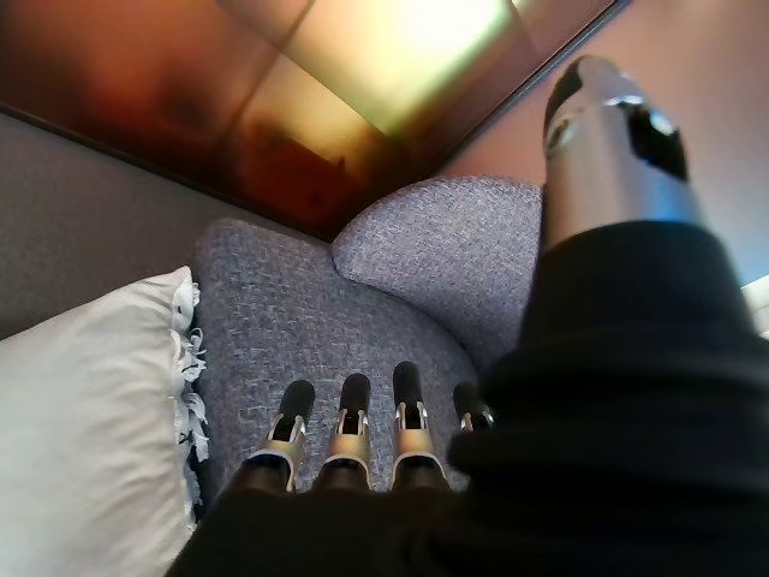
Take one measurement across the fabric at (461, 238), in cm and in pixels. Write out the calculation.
Actual size ≈ 27.8 cm
Opposite edges: (416, 306), (501, 179)
Size in the image = √((501 - 416)² + (306 - 179)²) = 153 px
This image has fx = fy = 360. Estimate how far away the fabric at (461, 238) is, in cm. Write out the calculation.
Depth = focal length · actual size / size in the image = 360 · 27.8 / 153 = 65.4 cm
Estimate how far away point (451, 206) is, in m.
0.598
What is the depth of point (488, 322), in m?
0.775
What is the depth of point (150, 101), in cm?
79.3
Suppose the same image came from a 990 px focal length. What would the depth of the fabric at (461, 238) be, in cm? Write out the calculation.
Depth = focal length · actual size / size in the image = 990 · 27.8 / 153 = 179.9 cm
